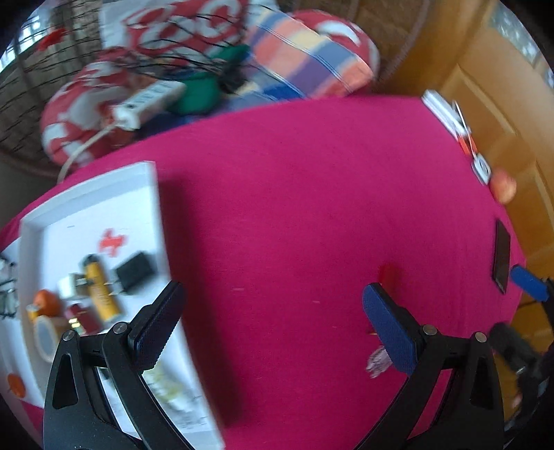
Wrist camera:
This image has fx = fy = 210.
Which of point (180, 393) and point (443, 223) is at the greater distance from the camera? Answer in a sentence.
That's point (443, 223).
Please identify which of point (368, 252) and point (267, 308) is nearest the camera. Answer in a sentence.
Point (267, 308) is in front.
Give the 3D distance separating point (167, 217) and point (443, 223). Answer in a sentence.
The distance is about 397 millimeters.
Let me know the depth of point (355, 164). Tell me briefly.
279 millimeters from the camera.
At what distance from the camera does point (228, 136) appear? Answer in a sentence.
Its depth is about 272 millimeters.
